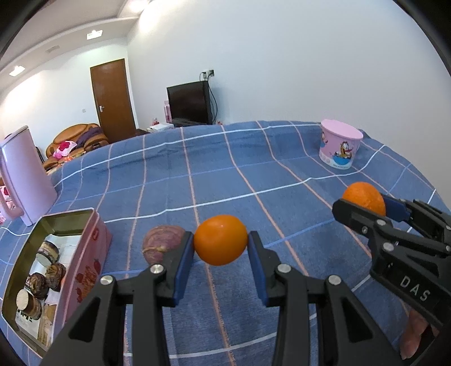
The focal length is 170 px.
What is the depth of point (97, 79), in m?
2.481
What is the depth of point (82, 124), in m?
2.571
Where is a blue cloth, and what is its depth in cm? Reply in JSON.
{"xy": [252, 172], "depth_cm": 30.4}
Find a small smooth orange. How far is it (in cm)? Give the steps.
Position in the image: (221, 236)
Edge pixels: (198, 255), (243, 223)
Span in the image = √((243 - 198)² + (255 - 223)²) = 55 px
Real span ≈ 3.7 cm
Depth = focal length × real span / span in the image = 170 × 3.7 / 55 = 11.4 cm
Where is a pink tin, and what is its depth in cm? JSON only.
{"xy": [340, 139], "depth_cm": 26.5}
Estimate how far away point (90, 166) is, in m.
0.316
